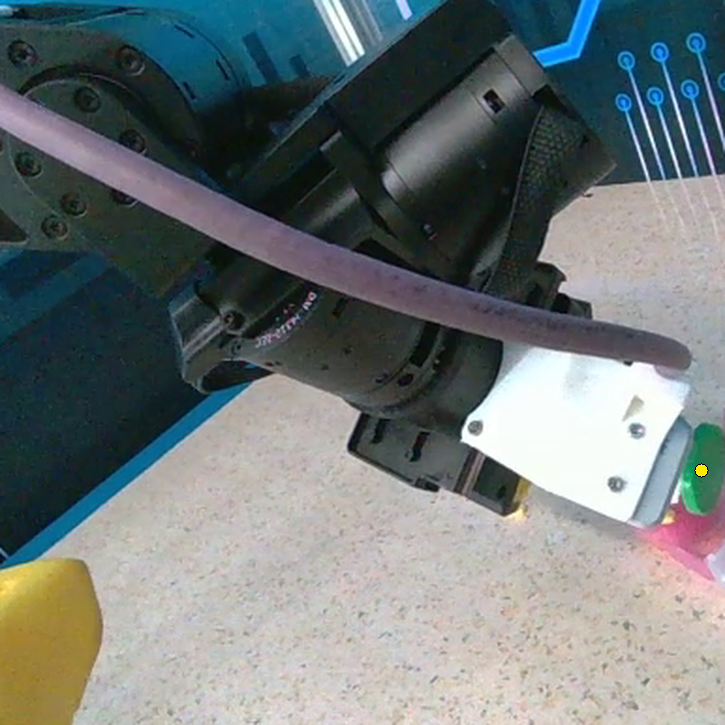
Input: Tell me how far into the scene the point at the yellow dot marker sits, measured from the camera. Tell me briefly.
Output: The camera is 27.5 centimeters from the point at the yellow dot marker.
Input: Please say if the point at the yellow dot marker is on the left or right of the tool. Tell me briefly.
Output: Right, judging by the image.
